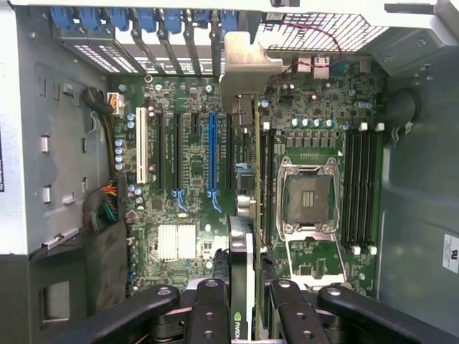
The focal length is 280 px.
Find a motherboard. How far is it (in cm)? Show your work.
Position in the image: (187, 160)
Edges: (125, 176), (379, 178)
Size in the image = √((379 - 125)² + (178 - 176)²) = 254 px
Physical size ≈ 30.6 cm
Distance = focal length × physical size / size in the image = 280 × 30.6 / 254 = 33.7 cm
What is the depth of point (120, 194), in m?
0.32
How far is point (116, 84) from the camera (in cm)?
32.4
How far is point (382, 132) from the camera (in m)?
0.34
